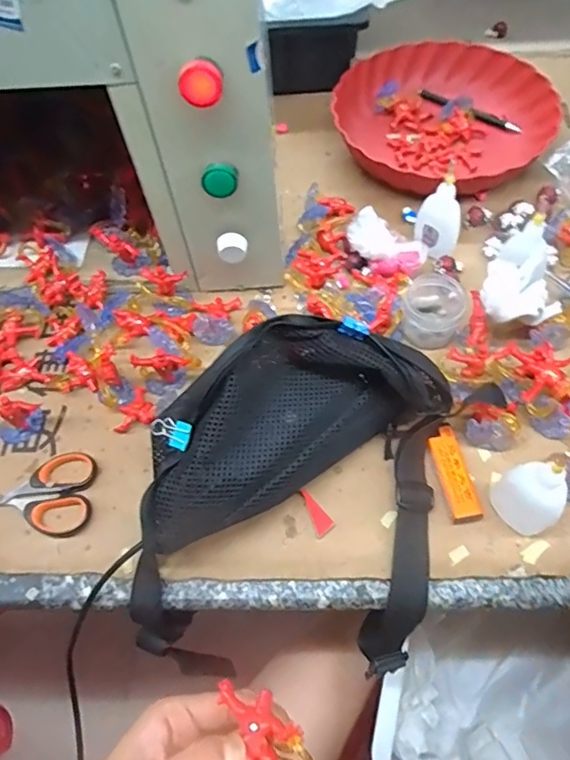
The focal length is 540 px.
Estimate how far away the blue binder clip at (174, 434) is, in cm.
38.4
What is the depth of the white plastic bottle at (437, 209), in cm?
51.1
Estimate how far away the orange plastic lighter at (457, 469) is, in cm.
42.2
